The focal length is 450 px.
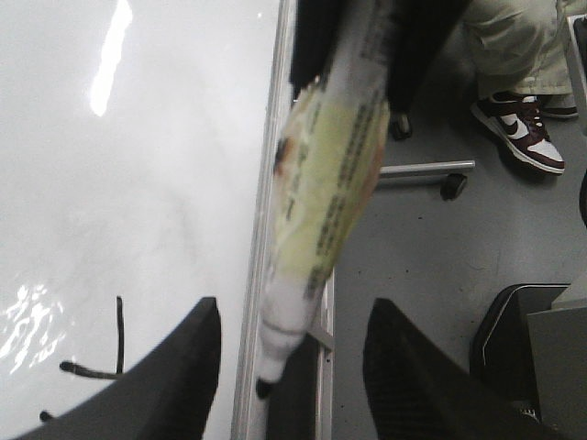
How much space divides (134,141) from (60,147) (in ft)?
0.125

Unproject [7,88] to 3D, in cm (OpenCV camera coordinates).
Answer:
(-14.1, -5.6, 22.5)

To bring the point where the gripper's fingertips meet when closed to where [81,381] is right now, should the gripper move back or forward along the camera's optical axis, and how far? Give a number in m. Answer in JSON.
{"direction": "forward", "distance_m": 0.090}

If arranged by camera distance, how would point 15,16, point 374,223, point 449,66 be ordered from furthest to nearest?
point 449,66 → point 374,223 → point 15,16

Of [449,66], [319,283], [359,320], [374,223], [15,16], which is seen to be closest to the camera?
[319,283]

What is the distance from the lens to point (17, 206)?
0.697 ft

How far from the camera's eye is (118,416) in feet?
0.213

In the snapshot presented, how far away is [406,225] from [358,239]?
13.0cm

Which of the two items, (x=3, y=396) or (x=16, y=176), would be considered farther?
(x=16, y=176)

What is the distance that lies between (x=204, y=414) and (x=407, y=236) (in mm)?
1108

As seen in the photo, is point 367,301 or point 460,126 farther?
point 460,126

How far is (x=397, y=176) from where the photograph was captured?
3.861ft

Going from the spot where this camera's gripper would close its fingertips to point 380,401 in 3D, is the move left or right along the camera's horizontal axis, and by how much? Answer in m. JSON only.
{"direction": "right", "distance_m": 0.019}

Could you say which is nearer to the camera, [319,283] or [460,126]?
[319,283]

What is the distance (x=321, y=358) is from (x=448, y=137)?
83.5 cm

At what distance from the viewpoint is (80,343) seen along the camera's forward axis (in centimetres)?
21.0

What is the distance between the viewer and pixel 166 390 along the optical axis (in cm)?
7.2

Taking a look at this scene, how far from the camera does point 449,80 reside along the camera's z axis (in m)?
1.329

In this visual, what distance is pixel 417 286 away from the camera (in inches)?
43.33

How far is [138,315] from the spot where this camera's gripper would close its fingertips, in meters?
0.140

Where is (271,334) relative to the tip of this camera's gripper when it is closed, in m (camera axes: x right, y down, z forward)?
(-0.005, 0.000, -0.003)

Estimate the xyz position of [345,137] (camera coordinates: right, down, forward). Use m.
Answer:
(0.011, -0.014, 0.098)

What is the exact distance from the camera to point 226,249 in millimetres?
271

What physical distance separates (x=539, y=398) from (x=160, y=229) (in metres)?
0.744

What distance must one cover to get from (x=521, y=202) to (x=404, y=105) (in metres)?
1.169

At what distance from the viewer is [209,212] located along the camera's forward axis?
0.272 m

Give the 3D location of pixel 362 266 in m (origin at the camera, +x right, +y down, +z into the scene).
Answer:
(0.175, 0.165, 1.153)
